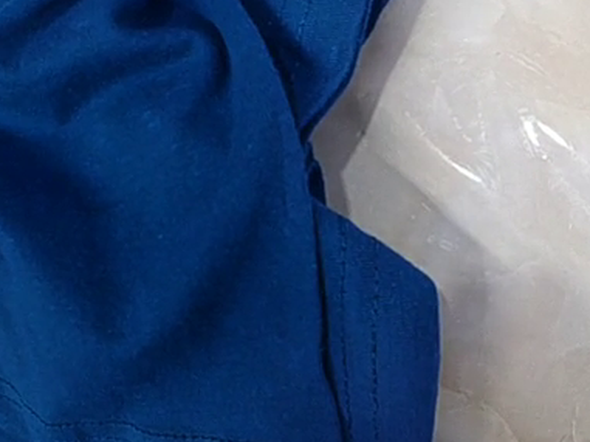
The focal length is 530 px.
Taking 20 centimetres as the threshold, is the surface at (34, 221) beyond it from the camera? no
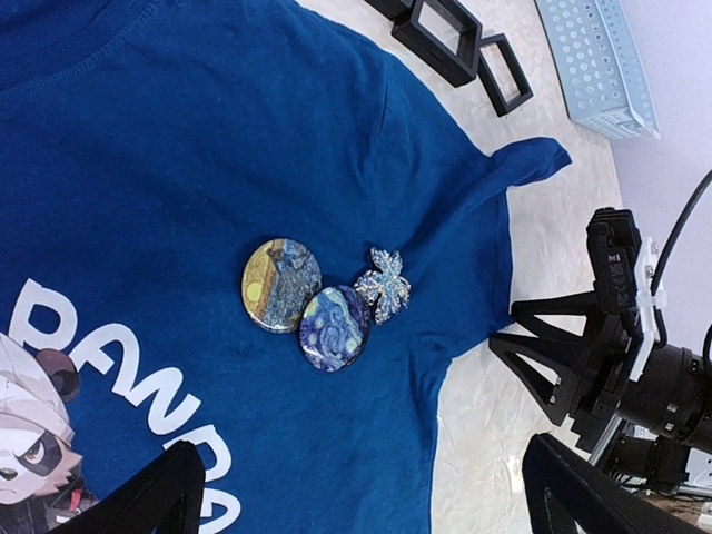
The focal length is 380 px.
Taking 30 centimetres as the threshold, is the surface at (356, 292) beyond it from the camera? no
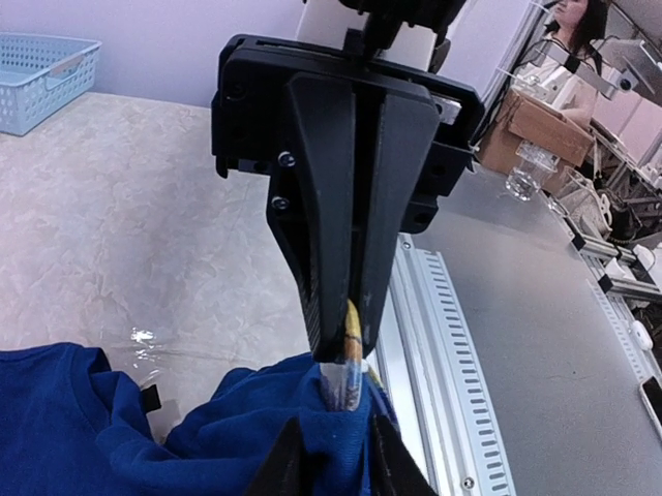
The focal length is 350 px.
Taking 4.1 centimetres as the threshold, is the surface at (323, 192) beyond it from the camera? yes
